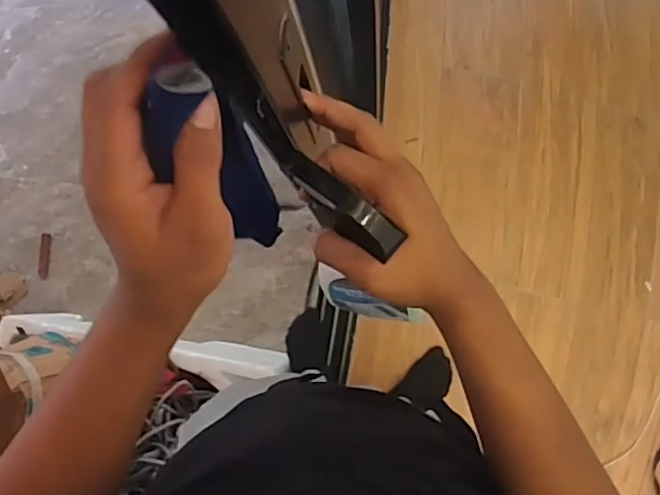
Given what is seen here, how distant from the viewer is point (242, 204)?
291 millimetres

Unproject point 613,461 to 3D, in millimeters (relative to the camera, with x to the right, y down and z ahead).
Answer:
(754, 491, 1317)

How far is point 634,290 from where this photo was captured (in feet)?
4.423

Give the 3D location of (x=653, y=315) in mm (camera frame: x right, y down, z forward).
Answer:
(844, 130, 1346)

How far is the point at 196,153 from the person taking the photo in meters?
0.261

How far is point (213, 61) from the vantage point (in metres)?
0.251

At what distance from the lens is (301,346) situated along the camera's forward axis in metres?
1.385

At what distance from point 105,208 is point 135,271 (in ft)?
0.127

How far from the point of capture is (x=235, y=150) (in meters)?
0.276

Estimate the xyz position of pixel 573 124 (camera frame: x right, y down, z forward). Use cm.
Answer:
(63.0, -32.5, 139.4)

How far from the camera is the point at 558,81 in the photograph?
4.612ft

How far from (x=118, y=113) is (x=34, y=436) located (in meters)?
0.196

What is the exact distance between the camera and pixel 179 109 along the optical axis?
24.9 cm

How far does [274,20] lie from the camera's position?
0.294 metres
